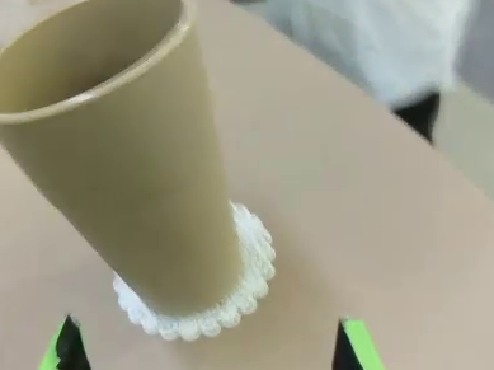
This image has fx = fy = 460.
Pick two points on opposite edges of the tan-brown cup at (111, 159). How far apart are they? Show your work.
Physical size: about 7.2 cm
Edge pixels: (28, 175), (216, 140)
Apparent size = sqrt((216 - 28)^2 + (175 - 140)^2) = 191 px
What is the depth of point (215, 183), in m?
0.188
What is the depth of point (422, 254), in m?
0.241
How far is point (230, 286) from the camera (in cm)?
24.6
